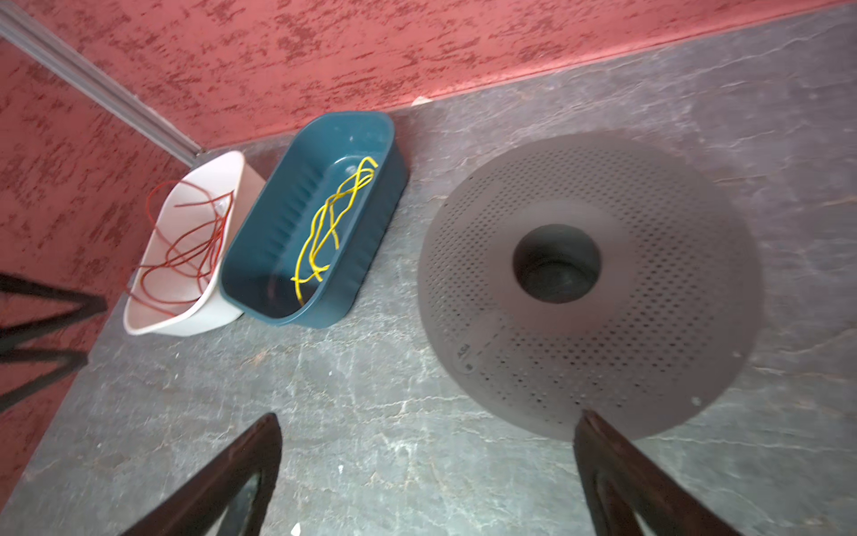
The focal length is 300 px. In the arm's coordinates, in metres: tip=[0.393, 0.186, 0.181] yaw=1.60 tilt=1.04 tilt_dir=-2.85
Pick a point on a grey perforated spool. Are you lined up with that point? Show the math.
Grey perforated spool: at (650, 324)
Spot straight below the gripper: (510, 437)
Error right in the picture ≈ 0.094 m
Error up in the picture ≈ 0.049 m
Picture right, in the arm's axes = (cos(yaw), sin(yaw)) = (cos(1.60), sin(1.60)) = (-0.029, 1.000)
Picture up, in the arm's axes = (-sin(yaw), cos(yaw)) = (-1.000, -0.029)
Move = error right * picture right + error up * picture up = 0.094 * (-0.029, 1.000) + 0.049 * (-1.000, -0.029) = (-0.052, 0.093) m
New position = tip + move = (0.393, 0.186) + (-0.052, 0.093) = (0.341, 0.279) m
Length of the move = sqrt((-0.052)^2 + 0.093^2) = 0.107 m
Lined up (within 0.02 m)? 0.107 >= 0.02, so no
